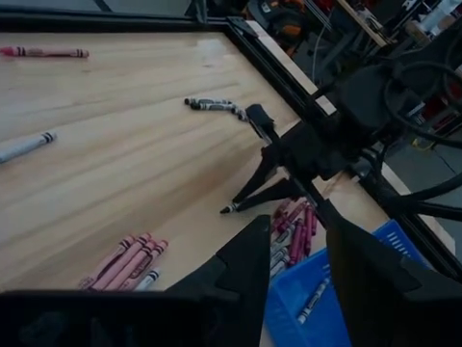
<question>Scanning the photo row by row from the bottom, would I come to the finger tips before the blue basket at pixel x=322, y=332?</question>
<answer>no</answer>
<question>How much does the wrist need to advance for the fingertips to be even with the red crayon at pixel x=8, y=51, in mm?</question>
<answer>approx. 252 millimetres</answer>
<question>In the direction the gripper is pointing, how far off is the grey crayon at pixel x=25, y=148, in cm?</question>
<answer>approx. 17.5 centimetres</answer>
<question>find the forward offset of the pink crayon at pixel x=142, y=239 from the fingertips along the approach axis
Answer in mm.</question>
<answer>approx. 161 millimetres</answer>
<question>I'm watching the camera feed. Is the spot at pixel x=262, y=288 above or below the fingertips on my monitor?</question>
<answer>below</answer>
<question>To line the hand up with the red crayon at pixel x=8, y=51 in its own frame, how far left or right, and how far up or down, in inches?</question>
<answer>left by 11.4 inches / up by 2.7 inches</answer>
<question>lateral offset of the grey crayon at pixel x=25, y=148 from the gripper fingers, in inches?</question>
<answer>left by 9.3 inches</answer>
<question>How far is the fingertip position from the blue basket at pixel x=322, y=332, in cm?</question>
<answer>approx. 30.9 centimetres</answer>
